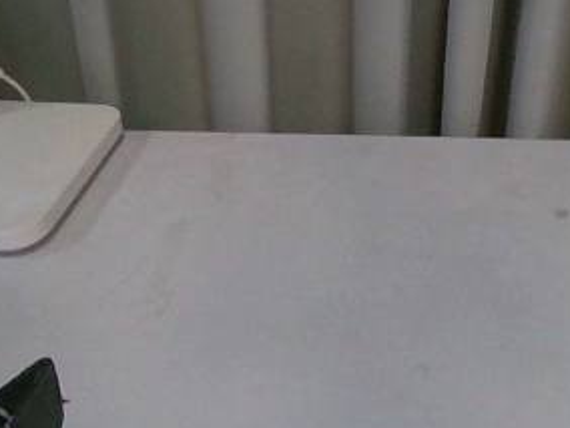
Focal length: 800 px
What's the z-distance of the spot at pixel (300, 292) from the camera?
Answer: ~39.0 cm.
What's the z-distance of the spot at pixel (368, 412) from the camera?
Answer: ~32.1 cm.
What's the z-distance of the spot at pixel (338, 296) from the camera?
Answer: ~38.5 cm.
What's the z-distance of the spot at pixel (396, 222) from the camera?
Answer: ~43.9 cm.
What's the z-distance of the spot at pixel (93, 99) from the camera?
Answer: ~57.9 cm.
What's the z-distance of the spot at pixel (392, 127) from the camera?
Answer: ~55.9 cm.
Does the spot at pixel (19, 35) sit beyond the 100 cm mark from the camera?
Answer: No.
